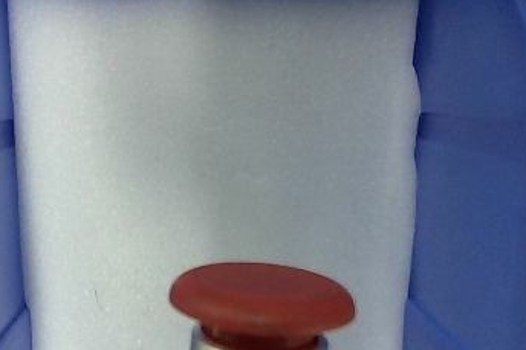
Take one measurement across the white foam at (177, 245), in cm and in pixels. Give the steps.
Physical size ≈ 17.0 cm
Endpoints: (24, 248), (410, 242)
Size in pixels = √((410 - 24)² + (248 - 242)²) = 386 px
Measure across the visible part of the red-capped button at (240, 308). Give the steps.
Physical size ≈ 3.5 cm
Endpoints: (178, 308), (355, 308)
Size in pixels = 355 - 178 = 177 px
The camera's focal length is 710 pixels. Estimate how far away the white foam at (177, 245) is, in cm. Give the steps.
Distance from the camera = focal length · physical size / size in pixels = 710 · 17.0 / 386 = 31.3 cm
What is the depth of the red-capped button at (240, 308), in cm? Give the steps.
Distance from the camera = focal length · physical size / size in pixels = 710 · 3.5 / 177 = 14.0 cm
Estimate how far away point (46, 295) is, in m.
0.316
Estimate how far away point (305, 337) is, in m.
0.135
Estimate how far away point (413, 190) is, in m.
0.308
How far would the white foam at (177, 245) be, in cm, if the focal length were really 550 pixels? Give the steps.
Distance from the camera = focal length · physical size / size in pixels = 550 · 17.0 / 386 = 24.2 cm
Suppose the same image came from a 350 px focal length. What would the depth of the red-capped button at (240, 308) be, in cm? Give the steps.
Distance from the camera = focal length · physical size / size in pixels = 350 · 3.5 / 177 = 6.9 cm
